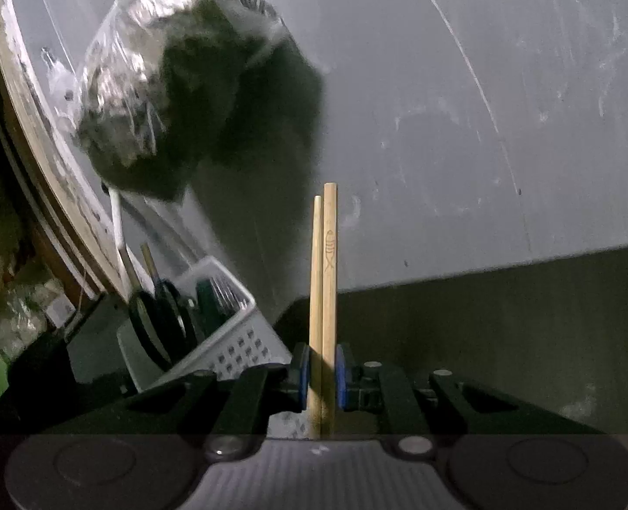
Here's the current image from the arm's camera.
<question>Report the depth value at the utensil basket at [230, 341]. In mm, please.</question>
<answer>217 mm</answer>
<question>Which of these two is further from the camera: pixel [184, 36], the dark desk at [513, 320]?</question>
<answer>the dark desk at [513, 320]</answer>
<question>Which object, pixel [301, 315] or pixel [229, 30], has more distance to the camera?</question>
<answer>pixel [301, 315]</answer>
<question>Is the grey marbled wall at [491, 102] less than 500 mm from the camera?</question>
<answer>yes</answer>
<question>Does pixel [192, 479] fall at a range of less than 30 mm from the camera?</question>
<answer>no</answer>
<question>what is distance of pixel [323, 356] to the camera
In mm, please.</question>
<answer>121 mm</answer>
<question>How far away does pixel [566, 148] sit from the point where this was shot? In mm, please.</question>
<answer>225 mm</answer>
